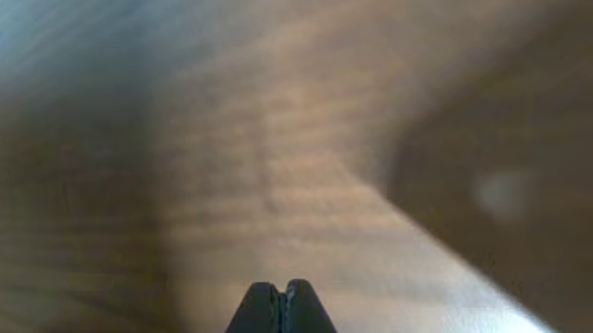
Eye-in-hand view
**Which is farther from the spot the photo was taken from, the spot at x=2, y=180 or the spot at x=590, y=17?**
spot at x=2, y=180

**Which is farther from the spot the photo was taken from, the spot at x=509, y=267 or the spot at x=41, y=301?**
spot at x=41, y=301

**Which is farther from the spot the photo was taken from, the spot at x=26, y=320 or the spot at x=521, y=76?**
spot at x=26, y=320

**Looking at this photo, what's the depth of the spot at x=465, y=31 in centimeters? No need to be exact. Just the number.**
10

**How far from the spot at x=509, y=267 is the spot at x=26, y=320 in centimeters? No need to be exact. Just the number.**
22

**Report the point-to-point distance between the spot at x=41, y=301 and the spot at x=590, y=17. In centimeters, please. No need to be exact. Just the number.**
23

